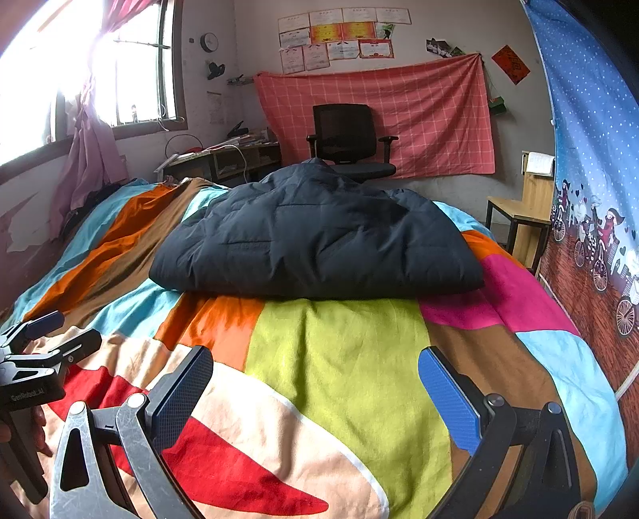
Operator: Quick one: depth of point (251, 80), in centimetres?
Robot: Approximately 154.8 centimetres.
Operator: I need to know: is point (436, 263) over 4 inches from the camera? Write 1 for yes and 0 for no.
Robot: 1
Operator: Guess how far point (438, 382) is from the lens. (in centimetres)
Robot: The camera is 8.4 centimetres from point (438, 382).
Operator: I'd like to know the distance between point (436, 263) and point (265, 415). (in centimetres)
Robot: I get 24.4 centimetres.
